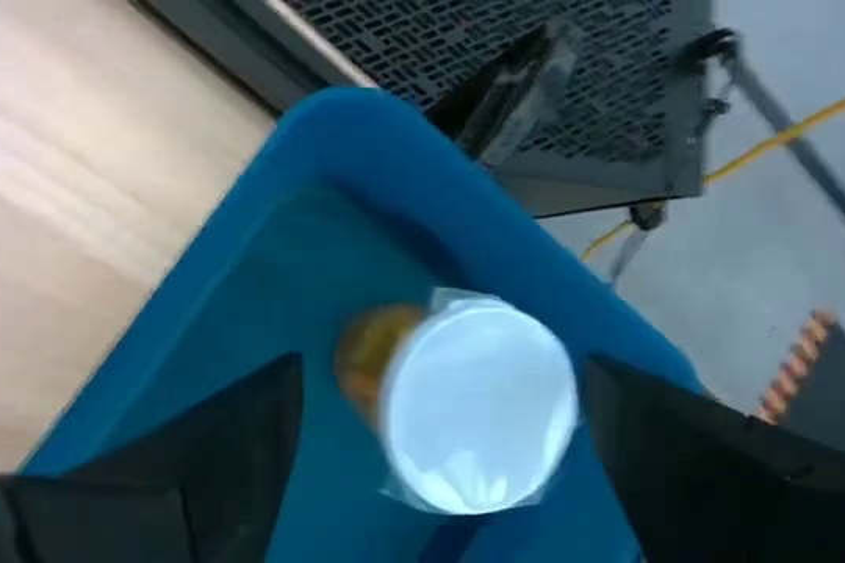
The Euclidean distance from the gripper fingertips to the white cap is 8 mm.
